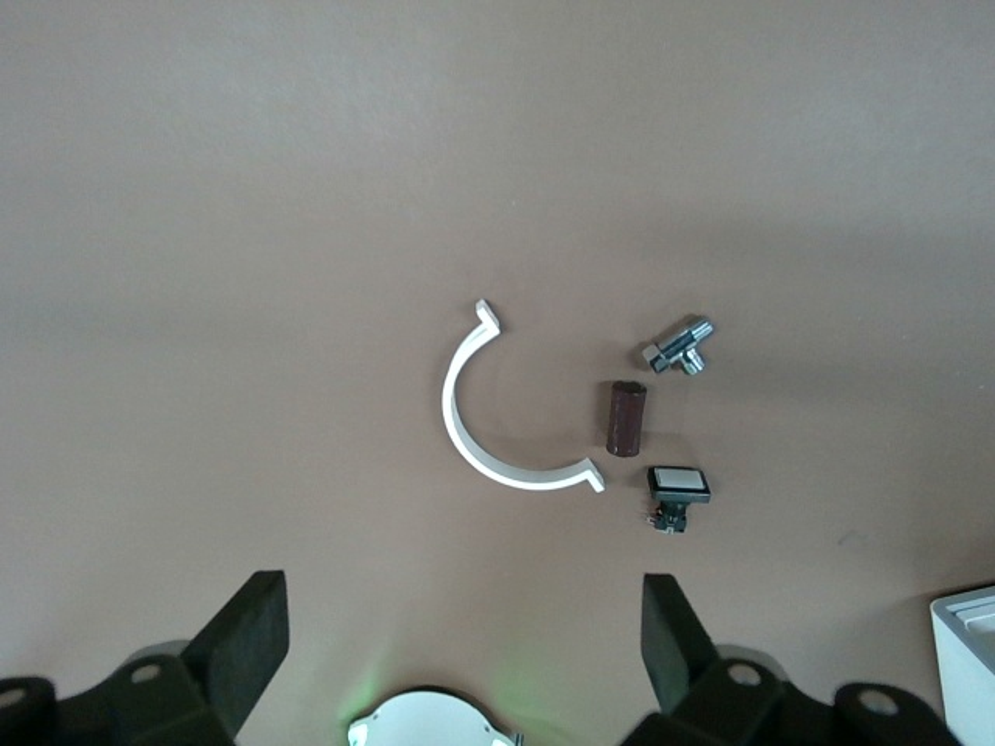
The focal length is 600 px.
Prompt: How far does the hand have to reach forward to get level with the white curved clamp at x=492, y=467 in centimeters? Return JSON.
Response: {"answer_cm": 38.1}

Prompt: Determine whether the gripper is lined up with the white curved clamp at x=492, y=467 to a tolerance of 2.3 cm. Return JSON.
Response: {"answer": false}

